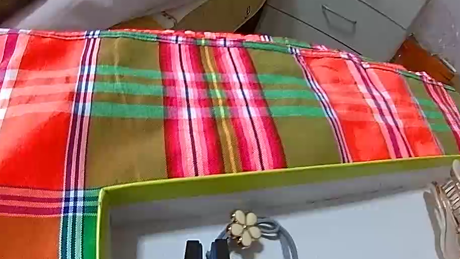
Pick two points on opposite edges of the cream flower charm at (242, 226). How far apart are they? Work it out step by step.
Real size ≈ 1.7 cm
Endpoints: (238, 210), (248, 246)
Apparent size = √((248 - 238)² + (246 - 210)²) = 37 px
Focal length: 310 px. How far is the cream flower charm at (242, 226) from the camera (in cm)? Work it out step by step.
Depth = focal length × real size / apparent size = 310 × 1.7 / 37 = 14.2 cm
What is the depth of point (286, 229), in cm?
15.1
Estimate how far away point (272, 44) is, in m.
0.23
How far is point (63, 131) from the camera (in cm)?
14.9
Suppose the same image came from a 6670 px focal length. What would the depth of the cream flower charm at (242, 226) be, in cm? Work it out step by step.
Depth = focal length × real size / apparent size = 6670 × 1.7 / 37 = 306.5 cm
